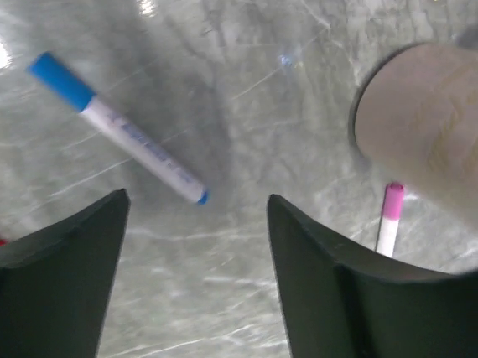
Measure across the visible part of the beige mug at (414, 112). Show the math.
Real size ≈ 9.2 cm
Endpoints: (414, 44), (414, 193)
Apparent size = 193 - 44 = 149 px
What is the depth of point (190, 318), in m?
0.275
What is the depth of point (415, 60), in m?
0.188
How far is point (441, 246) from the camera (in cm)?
32.5
